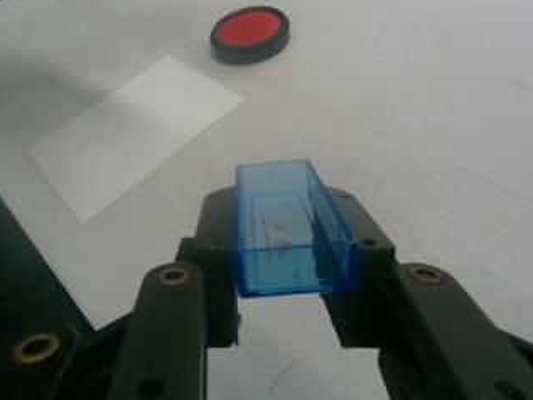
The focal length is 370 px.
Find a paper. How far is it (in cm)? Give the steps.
Location: (96, 157)
Edges: (56, 187), (202, 75)
Size in the image = √((202 - 56)² + (187 - 75)²) = 184 px
Real size ≈ 14.5 cm
Depth = focal length × real size / size in the image = 370 × 14.5 / 184 = 29.2 cm
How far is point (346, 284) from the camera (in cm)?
7.4
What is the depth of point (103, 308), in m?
0.201
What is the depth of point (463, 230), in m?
0.186
